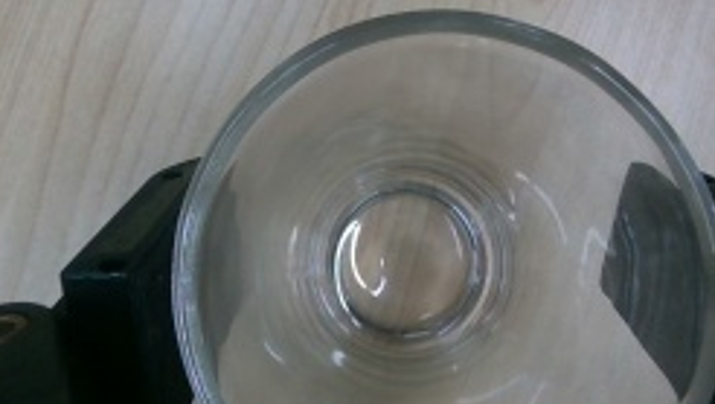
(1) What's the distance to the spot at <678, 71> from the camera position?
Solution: 18.6cm.
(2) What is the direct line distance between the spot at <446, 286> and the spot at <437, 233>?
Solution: 1.5cm.
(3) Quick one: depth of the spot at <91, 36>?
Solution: 19.2cm.
